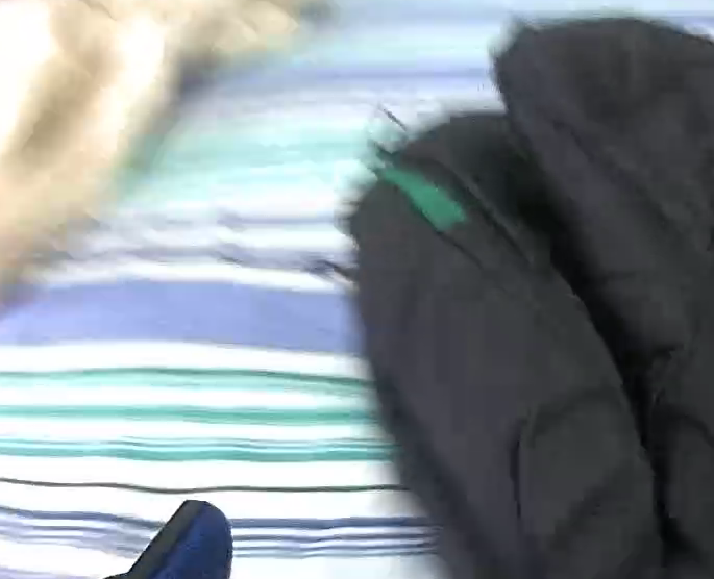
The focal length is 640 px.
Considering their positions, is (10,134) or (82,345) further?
(10,134)

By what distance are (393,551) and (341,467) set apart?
1.89 inches

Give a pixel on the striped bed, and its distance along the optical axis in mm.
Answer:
(84,385), 315 mm

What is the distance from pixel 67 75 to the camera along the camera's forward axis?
21.16 inches

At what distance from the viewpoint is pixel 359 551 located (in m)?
0.225

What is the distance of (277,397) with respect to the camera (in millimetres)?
299

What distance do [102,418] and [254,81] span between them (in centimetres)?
41.3

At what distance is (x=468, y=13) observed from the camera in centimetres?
74.3

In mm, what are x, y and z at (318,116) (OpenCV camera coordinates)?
(-36, -147, 536)

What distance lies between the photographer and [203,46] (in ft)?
2.169

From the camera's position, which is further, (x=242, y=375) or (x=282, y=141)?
(x=282, y=141)

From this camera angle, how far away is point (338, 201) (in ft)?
1.391

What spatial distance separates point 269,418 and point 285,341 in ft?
0.167

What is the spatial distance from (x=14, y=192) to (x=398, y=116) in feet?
1.029

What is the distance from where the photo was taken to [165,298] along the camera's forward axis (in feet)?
1.187

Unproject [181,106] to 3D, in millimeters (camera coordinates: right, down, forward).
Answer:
(-173, -173, 586)

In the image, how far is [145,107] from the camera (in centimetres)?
56.4

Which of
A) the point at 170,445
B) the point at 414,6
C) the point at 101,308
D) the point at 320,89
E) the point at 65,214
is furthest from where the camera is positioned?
the point at 414,6
